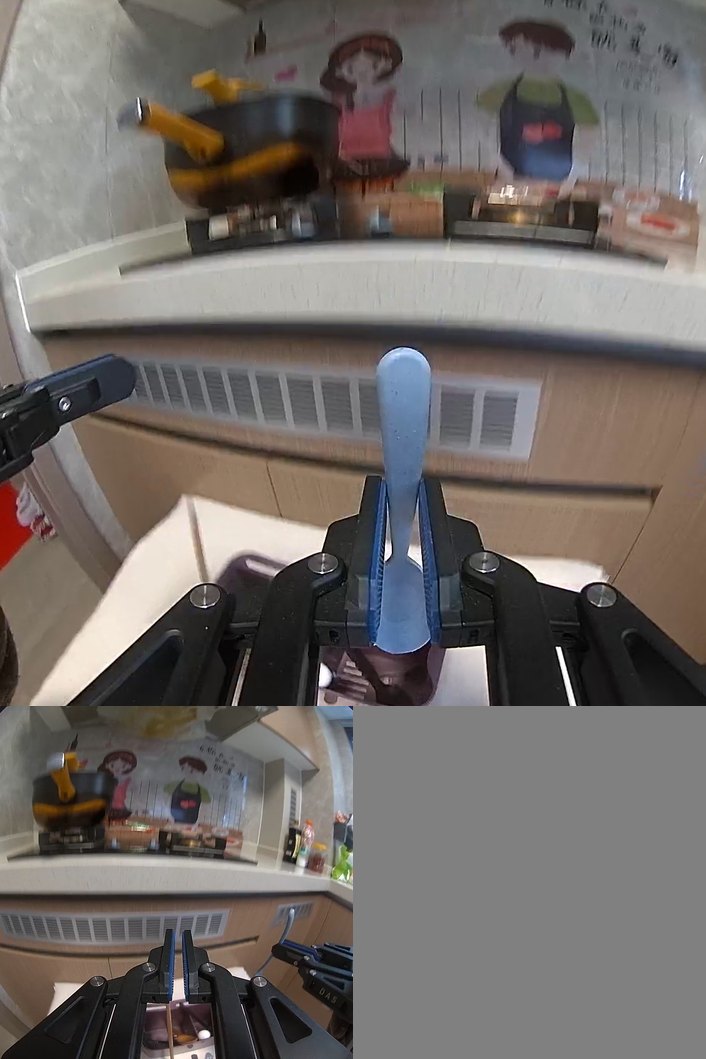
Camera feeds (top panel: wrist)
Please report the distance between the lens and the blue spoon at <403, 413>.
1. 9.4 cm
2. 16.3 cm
1
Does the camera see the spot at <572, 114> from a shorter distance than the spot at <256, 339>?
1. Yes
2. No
2
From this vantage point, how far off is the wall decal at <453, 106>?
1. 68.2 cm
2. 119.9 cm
1
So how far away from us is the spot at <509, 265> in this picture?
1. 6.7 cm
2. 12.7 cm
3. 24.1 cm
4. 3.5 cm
3
